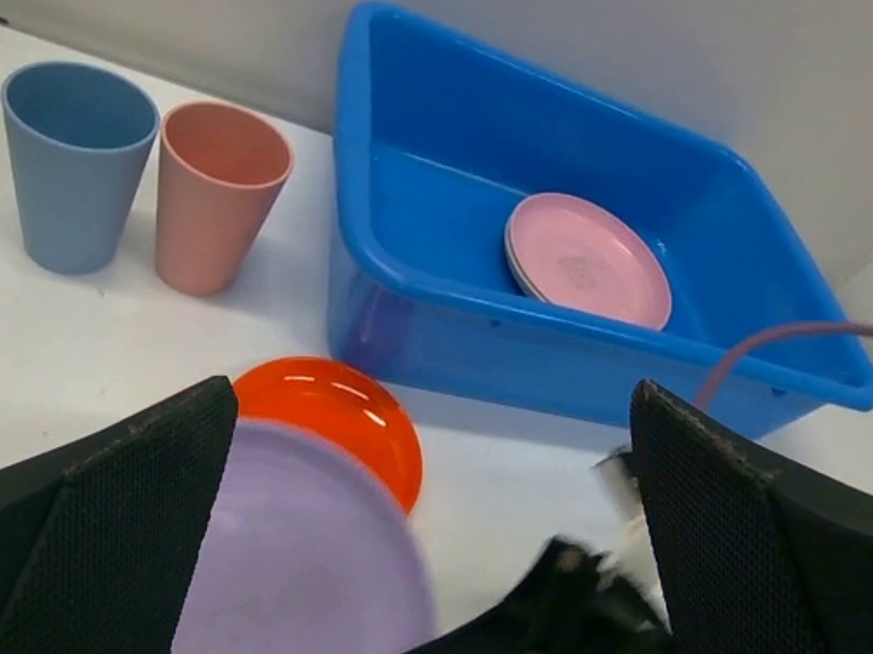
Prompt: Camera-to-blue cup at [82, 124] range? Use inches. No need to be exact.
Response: 18

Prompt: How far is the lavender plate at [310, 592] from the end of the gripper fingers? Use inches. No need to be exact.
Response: 10

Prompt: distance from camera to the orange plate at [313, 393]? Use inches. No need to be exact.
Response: 20

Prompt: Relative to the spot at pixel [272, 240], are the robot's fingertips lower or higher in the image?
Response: lower

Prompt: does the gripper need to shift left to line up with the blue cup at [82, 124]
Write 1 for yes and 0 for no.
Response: 1

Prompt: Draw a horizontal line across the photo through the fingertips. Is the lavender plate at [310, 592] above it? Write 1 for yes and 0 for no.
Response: 0

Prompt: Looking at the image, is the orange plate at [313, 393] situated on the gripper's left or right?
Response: left

